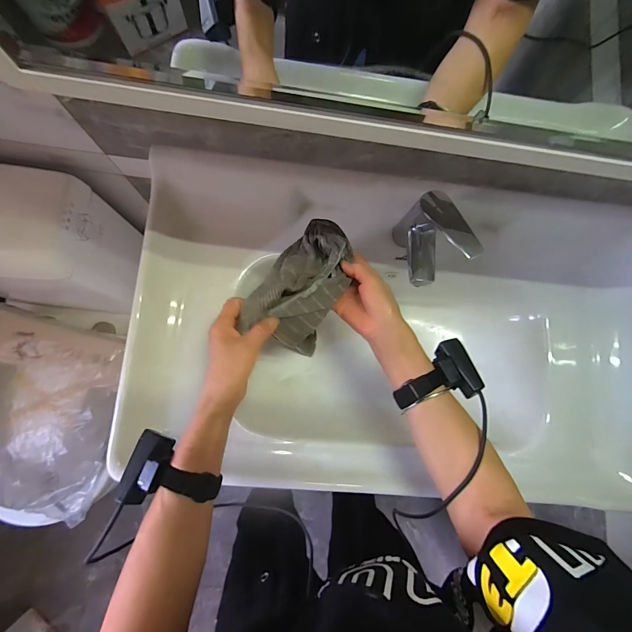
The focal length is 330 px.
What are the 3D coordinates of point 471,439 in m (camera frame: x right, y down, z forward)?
(0.175, 0.139, 0.377)

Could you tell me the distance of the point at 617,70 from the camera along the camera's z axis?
26.93 inches

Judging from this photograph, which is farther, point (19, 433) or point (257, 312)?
point (19, 433)

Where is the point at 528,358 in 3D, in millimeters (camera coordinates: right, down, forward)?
(378, 75, 594)

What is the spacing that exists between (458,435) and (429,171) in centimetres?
37.7

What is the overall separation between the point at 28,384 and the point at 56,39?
154.7cm

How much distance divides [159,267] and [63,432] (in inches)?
22.60

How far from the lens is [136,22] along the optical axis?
143.4 centimetres

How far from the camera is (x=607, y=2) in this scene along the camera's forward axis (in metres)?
0.74

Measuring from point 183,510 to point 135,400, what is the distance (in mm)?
211

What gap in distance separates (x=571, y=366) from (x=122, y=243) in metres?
0.89

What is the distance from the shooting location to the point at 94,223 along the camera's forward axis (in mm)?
600

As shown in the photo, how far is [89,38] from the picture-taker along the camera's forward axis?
1.47 m

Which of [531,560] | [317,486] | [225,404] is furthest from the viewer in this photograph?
[317,486]

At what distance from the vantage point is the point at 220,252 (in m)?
0.54

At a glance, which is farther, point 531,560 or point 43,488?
point 43,488

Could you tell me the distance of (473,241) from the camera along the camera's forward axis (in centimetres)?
43.8

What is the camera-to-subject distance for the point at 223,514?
4.215 ft

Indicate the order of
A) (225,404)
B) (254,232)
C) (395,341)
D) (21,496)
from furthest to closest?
(21,496) → (254,232) → (395,341) → (225,404)

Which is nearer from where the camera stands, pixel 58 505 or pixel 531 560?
pixel 531 560

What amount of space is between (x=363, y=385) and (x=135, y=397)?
1.259 feet

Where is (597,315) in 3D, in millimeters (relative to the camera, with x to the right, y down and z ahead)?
(512, -1, 606)

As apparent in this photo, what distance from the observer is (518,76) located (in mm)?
1058
